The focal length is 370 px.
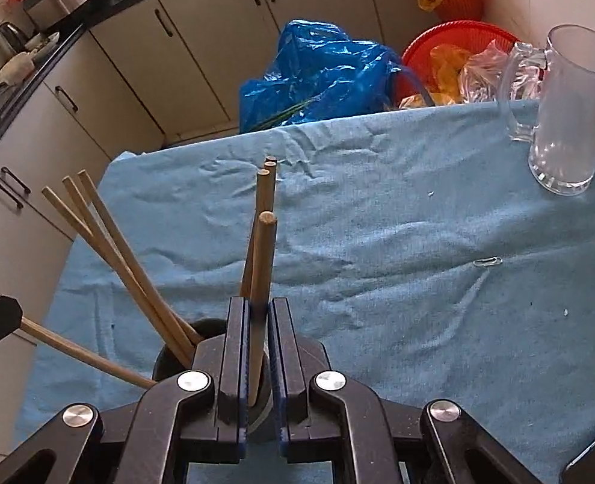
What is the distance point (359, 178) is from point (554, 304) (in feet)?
0.79

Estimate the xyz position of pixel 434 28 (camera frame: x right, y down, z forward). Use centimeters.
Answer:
(30.6, -43.9, 65.0)

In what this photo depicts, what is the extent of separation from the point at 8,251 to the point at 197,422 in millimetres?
1121

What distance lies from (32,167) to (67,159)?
0.17 meters

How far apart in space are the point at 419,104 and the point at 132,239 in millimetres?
557

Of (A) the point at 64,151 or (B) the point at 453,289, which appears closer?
(B) the point at 453,289

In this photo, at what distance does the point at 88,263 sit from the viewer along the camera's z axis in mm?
436

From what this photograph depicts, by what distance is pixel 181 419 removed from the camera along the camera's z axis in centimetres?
7.0

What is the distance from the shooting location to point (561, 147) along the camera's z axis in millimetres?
279

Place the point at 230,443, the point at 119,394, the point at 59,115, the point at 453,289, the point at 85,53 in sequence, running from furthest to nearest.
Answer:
the point at 85,53 → the point at 59,115 → the point at 119,394 → the point at 453,289 → the point at 230,443

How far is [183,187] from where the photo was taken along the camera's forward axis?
0.46m

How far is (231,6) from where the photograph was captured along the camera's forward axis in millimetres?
1101

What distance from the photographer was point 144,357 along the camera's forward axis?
1.133 ft

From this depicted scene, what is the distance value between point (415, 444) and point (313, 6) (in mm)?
1332

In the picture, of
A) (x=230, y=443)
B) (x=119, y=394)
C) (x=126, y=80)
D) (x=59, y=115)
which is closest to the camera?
(x=230, y=443)

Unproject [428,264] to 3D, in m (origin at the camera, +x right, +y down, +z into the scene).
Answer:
(0.118, 0.022, 0.319)

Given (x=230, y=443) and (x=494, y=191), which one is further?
(x=494, y=191)

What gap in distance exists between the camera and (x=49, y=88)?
98.0 cm

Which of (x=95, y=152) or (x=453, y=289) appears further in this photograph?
(x=95, y=152)

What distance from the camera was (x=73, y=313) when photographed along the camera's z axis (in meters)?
0.40

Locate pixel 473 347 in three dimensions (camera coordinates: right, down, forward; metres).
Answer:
(0.146, 0.088, 0.271)

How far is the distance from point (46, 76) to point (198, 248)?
109.5 centimetres

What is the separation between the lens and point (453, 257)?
0.31 meters
